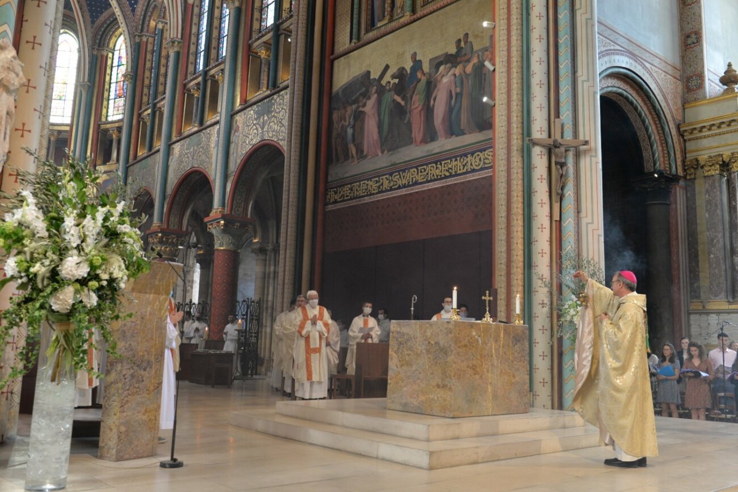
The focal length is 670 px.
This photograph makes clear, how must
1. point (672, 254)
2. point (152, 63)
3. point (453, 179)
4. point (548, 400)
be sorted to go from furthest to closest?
1. point (152, 63)
2. point (672, 254)
3. point (453, 179)
4. point (548, 400)

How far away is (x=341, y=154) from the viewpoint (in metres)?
13.3

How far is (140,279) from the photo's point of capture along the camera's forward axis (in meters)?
4.76

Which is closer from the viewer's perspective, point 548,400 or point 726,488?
point 726,488

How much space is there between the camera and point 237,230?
16.9 meters

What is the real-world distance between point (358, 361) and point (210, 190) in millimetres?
12355

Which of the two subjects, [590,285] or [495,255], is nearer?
[590,285]

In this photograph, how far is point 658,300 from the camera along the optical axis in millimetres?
13242

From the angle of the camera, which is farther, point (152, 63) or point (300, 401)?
point (152, 63)

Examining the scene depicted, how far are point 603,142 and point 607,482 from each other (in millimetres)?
10967

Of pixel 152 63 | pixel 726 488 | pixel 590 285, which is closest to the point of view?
pixel 726 488

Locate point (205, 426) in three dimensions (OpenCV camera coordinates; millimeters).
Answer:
(-1648, 1815, 6711)

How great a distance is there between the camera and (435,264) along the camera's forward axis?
11039mm

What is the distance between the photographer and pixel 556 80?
9539mm

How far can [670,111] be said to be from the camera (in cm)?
1361

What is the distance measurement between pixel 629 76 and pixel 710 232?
355 cm

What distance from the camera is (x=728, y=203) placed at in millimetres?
13281

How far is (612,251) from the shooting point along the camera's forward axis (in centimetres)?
1448

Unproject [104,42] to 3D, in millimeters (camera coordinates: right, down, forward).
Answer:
(-10149, -7791, 25578)

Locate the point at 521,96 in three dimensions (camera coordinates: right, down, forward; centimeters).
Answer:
(219, -214, 959)

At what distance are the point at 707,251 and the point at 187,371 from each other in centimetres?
1090

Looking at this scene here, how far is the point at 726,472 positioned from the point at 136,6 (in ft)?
77.9

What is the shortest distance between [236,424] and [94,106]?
2163 centimetres
